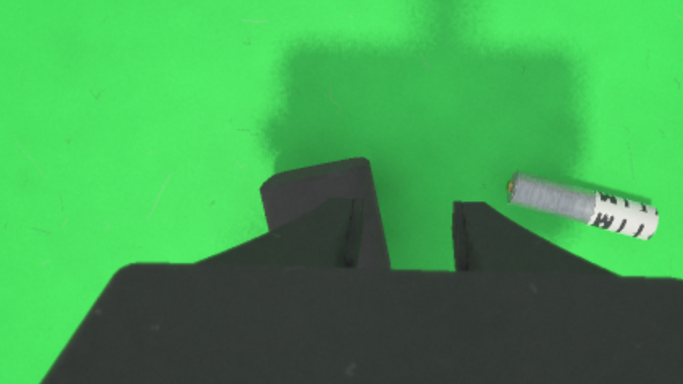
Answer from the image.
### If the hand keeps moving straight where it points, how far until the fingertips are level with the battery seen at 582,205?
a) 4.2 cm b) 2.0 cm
a) 4.2 cm

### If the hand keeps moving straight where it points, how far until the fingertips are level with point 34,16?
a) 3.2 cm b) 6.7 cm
b) 6.7 cm

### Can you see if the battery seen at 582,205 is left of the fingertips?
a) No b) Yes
a) No

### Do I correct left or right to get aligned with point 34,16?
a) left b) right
a) left

